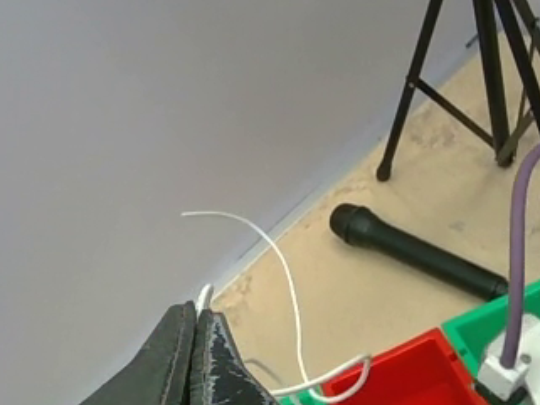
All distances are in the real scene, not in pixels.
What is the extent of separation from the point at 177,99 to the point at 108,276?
21.8 cm

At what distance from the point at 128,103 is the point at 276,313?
0.960 feet

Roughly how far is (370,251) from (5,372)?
1.446ft

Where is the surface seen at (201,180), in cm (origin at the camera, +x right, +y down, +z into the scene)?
(-8.3, -2.6, 78.5)

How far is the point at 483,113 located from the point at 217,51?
379mm

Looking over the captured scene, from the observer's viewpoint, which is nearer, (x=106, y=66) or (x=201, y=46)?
(x=106, y=66)

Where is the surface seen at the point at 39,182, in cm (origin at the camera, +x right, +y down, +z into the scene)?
(-23.7, -2.1, 66.1)

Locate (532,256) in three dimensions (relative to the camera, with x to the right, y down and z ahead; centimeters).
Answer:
(27.6, 5.7, 70.5)

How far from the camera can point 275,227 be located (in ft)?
2.84

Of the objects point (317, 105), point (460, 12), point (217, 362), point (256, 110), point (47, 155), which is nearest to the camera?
point (217, 362)

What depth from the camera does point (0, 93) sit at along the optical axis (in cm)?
60.6

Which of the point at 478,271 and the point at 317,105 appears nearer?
the point at 478,271

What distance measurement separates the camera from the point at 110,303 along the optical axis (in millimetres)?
767

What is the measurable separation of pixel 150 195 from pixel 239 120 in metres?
0.14

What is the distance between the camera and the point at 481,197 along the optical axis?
784 mm

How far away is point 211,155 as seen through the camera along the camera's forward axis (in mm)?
781

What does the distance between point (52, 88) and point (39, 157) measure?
0.07 meters

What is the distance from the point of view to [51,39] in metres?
0.62

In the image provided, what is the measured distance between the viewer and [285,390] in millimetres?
657

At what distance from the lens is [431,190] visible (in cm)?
81.7

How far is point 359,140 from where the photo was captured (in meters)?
0.91

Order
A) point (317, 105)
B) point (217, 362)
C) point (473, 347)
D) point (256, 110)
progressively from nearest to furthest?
point (217, 362) < point (473, 347) < point (256, 110) < point (317, 105)

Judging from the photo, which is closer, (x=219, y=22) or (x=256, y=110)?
(x=219, y=22)
